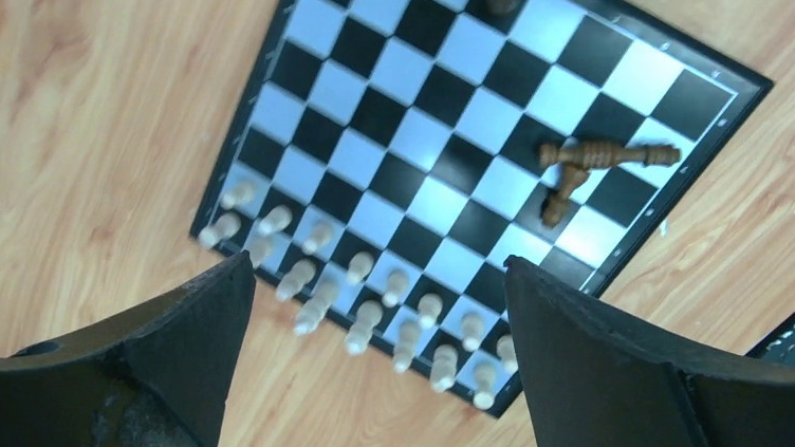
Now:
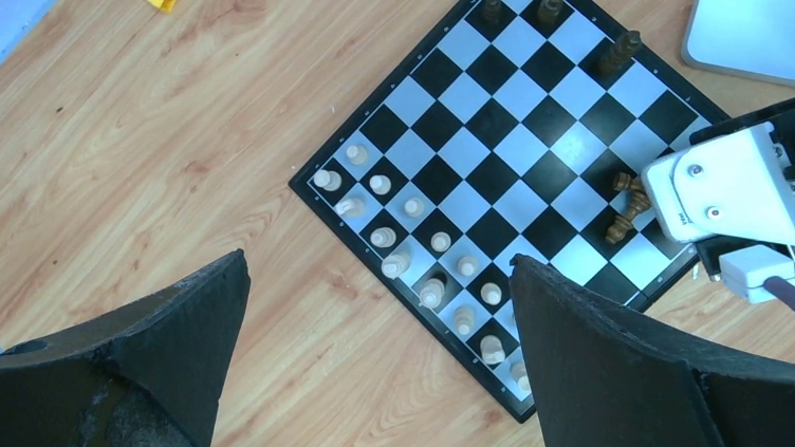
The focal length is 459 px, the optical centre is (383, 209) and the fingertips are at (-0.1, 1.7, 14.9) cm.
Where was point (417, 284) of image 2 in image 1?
[352, 310]
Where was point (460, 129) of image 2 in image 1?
[343, 132]
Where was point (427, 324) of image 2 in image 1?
[376, 343]
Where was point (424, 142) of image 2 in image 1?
[310, 157]
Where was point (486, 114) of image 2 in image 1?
[368, 107]
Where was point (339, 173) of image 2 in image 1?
[233, 215]
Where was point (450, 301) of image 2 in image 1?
[392, 319]
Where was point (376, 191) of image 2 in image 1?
[278, 225]
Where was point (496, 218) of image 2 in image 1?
[414, 225]
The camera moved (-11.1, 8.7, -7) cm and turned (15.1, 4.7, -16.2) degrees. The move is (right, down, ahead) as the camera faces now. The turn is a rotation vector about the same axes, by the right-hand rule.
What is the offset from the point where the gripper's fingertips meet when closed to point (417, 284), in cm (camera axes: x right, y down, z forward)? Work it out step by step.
In image 1: (352, 310)
Lens distortion: small
Corrected for the turn = (352, 310) rotated by (-15.1, -4.7, 16.2) degrees = (261, 428)
Disparity in x = 261 - 417 = -156 px
Pixels from centre = 261 - 383 = -122 px
Depth = (focal length * move right - pixels from centre * move ahead) / disparity = (459 * (-11.1) - (-122) * (-7)) / (-156) = (-5094.9 - 854) / (-156) = -5948.9 / (-156) = 38.1 cm
Right of the camera = (x - centre x) * depth / focal length = (417 - 383) * 38.1 / 459 = 2.8 cm
Down from the camera = (y - centre y) * depth / focal length = (284 - 209) * 38.1 / 459 = 6.2 cm
From the fingertips = (right, down, depth) - fingertips = (2.8, 6.2, 38.1) - (-0.1, 1.7, 14.9) = (2.9, 4.5, 23.2) cm
Would the fingertips close on that exact spot? no
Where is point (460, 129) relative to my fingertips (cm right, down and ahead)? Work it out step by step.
In image 1: (343, 132)
Lens distortion: small
Corrected for the turn = (343, 132) rotated by (-15.1, -4.7, 16.2) degrees = (312, 239)
Disparity in x = 312 - 460 = -148 px
Pixels from centre = 312 - 383 = -71 px
Depth = (focal length * move right - pixels from centre * move ahead) / disparity = (459 * (-11.1) - (-71) * (-7)) / (-148) = (-5094.9 - 497) / (-148) = -5591.9 / (-148) = 37.8 cm
Right of the camera = (x - centre x) * depth / focal length = (460 - 383) * 37.8 / 459 = 6.3 cm
Down from the camera = (y - centre y) * depth / focal length = (129 - 209) * 37.8 / 459 = -6.6 cm
From the fingertips = (right, down, depth) - fingertips = (6.3, -6.6, 37.8) - (-0.1, 1.7, 14.9) = (6.4, -8.3, 22.9) cm
Would the fingertips close on that exact spot? no
